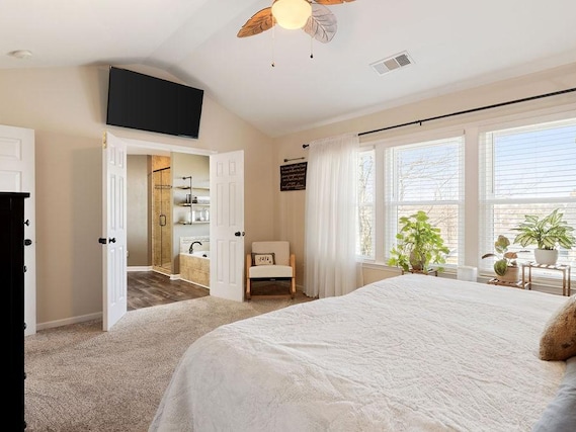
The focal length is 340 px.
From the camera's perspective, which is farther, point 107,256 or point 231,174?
point 231,174

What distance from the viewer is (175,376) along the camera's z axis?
1331 millimetres

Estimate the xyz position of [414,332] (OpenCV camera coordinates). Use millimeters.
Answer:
(504, 462, 1322)

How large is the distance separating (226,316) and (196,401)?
274cm

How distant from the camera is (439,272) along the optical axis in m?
3.60

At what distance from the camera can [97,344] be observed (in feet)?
10.1

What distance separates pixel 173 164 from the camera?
651cm

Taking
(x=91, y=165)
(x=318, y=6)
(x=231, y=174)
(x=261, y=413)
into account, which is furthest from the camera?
(x=231, y=174)

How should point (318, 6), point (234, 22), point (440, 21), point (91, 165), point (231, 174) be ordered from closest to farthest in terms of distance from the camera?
point (318, 6), point (440, 21), point (234, 22), point (91, 165), point (231, 174)

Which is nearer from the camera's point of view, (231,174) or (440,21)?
(440,21)

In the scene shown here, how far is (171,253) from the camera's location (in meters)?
6.53

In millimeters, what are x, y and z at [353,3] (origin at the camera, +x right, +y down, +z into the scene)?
(545, -1748, 2754)

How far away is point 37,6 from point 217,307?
3.31 metres

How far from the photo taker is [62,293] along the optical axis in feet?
12.0

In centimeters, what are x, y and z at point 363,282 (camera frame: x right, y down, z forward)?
(98, 86, 431)

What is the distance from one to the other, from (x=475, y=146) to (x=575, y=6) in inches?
50.4

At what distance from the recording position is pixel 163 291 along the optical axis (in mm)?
5192

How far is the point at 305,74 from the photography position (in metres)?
3.79

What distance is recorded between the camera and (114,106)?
12.9ft

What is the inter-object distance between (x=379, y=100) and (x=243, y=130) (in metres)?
2.18

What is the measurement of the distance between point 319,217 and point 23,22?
3469mm

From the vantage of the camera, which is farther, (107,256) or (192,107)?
(192,107)

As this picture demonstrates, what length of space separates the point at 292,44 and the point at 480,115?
200cm
